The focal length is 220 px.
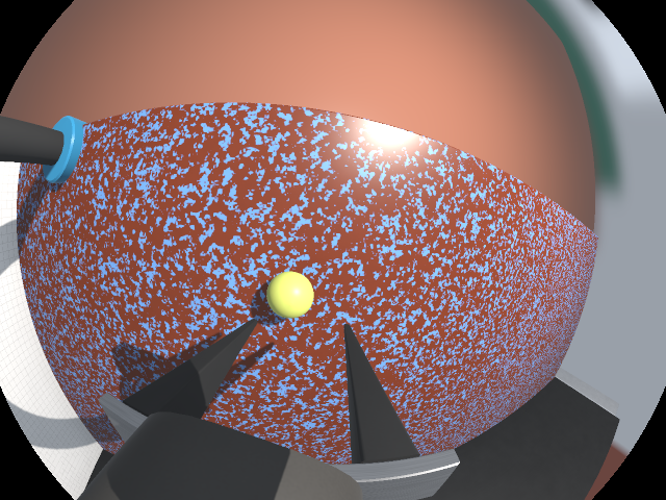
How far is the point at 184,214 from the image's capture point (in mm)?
182

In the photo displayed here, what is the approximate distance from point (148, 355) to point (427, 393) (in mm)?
421

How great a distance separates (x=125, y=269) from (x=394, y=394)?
0.40 m

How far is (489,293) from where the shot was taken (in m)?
0.29

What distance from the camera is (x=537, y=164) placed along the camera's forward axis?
1.14 m

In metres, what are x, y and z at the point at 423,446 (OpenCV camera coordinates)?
(0.212, 0.462, 0.353)

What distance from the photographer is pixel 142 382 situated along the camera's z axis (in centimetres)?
19.3

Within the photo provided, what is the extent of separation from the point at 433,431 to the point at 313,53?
135.6 centimetres

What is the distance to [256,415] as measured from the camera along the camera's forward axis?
0.780 ft

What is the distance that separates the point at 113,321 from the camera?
0.571ft

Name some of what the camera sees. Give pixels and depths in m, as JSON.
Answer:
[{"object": "ball", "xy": [289, 295], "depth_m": 0.176}]

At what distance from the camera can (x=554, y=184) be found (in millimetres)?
1242

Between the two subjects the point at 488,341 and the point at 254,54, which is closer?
the point at 488,341

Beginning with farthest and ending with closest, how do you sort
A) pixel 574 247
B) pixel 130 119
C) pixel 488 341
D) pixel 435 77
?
pixel 435 77, pixel 574 247, pixel 488 341, pixel 130 119

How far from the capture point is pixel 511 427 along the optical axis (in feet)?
1.39

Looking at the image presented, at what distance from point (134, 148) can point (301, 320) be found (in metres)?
0.26

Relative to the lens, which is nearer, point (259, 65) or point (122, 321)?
point (122, 321)

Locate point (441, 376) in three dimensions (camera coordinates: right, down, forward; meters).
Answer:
(0.181, 0.210, 0.300)
